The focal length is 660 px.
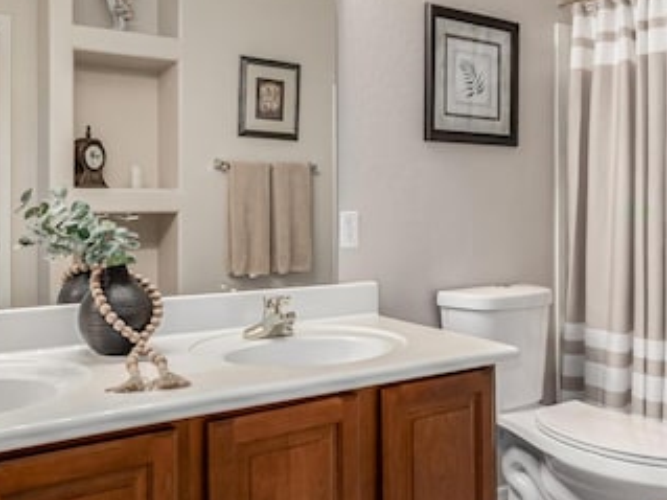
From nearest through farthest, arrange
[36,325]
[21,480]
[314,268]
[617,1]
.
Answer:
[21,480]
[36,325]
[314,268]
[617,1]

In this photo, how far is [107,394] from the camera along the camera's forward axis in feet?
3.87

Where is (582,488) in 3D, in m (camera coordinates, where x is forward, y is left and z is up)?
(2.04, -0.71, -0.68)

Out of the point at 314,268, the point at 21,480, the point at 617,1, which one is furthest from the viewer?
the point at 617,1

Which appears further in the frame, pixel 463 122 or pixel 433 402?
pixel 463 122

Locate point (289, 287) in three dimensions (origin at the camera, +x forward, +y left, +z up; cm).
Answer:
(196, 14, -11)

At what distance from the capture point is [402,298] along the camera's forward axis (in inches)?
88.0

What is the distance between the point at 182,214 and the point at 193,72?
0.39m

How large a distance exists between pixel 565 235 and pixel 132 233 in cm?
178

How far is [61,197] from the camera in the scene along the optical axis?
154cm

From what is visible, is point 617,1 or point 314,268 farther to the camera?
point 617,1

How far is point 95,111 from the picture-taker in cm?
160

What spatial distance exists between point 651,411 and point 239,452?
165 cm

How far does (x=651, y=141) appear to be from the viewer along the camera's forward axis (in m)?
2.29

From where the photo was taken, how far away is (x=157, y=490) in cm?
117

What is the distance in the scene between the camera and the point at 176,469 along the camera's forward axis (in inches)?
47.0

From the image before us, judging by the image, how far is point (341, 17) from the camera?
2021 mm

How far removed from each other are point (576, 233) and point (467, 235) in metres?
0.48

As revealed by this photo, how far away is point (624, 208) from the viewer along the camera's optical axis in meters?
2.38

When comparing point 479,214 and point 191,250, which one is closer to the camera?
point 191,250

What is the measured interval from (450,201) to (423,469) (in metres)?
1.06

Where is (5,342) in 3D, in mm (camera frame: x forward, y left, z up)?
(1475, 763, -213)

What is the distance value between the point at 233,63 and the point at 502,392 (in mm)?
1389
